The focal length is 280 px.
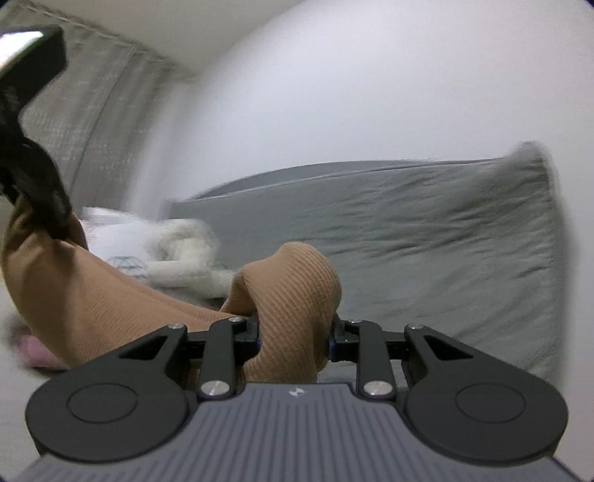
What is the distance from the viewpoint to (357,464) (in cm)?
3.5

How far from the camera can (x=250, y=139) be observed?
1.31m

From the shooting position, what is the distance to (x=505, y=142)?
0.52 meters

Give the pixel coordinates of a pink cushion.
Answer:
[33,348]

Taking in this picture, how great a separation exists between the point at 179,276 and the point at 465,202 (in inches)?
25.64

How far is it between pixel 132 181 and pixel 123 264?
211.2cm

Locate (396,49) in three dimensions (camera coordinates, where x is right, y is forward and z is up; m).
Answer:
(0.387, 0.847, 0.759)

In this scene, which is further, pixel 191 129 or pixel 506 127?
pixel 191 129

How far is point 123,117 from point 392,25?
2321 millimetres

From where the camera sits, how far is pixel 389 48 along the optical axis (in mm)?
870

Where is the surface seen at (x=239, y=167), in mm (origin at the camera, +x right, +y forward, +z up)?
(-284, 1287, 359)

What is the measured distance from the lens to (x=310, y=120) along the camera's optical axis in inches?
40.89

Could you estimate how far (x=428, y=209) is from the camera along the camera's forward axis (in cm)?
53.0

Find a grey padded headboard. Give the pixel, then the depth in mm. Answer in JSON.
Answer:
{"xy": [427, 230], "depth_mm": 514}

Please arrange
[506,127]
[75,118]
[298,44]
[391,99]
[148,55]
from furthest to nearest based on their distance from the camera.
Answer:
[148,55], [75,118], [298,44], [391,99], [506,127]

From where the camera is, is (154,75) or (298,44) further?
(154,75)

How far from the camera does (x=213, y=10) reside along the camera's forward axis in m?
1.66

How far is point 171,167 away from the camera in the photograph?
2033 mm

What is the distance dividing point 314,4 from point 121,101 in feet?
6.15
